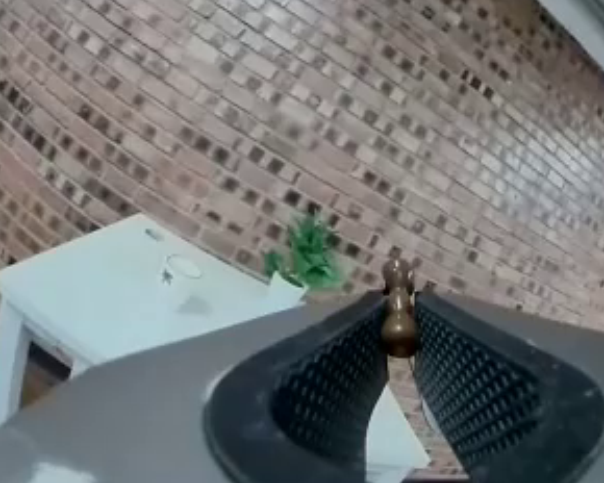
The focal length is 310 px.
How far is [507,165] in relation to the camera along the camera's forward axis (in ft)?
3.456

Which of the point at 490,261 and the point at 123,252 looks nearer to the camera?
the point at 123,252

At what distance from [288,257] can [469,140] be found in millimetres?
787

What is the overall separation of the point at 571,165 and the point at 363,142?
40.90 inches

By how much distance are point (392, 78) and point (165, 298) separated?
0.935 metres

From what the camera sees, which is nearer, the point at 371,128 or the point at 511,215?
the point at 371,128

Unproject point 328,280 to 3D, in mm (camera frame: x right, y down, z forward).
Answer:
(73, 112, 939)

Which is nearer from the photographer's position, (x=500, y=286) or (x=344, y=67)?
(x=344, y=67)

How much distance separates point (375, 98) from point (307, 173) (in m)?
0.348

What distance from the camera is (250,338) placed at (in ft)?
0.280

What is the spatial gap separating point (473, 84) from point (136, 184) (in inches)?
49.08

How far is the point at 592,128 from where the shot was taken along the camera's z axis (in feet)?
3.418

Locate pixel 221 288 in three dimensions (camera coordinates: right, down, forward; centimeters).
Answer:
(-21.8, 12.9, 90.7)

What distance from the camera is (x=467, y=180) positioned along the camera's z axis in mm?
1055

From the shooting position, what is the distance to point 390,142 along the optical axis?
100.3 centimetres

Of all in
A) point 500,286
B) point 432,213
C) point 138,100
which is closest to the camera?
point 138,100

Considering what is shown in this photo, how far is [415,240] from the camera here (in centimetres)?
109.6

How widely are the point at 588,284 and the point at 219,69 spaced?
1951 mm

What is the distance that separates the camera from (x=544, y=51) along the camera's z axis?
933 mm

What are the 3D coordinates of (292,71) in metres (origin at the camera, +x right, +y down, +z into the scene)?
(-0.053, -0.536, 0.927)

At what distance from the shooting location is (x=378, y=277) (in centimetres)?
111.8

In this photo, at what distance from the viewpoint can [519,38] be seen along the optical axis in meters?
0.916

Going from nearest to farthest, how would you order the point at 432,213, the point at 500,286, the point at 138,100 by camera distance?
the point at 138,100 < the point at 432,213 < the point at 500,286
